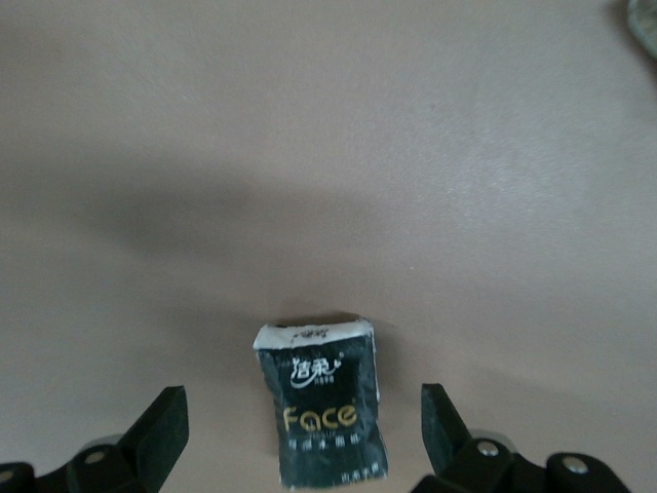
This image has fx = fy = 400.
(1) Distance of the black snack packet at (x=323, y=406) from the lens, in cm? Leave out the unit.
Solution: 16.0
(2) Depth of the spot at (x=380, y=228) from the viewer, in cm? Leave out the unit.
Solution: 18.5
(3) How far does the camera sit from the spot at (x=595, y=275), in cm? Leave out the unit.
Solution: 18.6
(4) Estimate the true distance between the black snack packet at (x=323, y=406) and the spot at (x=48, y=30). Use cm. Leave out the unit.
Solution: 20.3
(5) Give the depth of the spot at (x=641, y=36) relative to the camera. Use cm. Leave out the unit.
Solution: 16.7
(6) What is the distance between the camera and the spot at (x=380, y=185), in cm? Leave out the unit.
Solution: 18.2
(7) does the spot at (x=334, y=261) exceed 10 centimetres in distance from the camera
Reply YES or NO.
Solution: YES
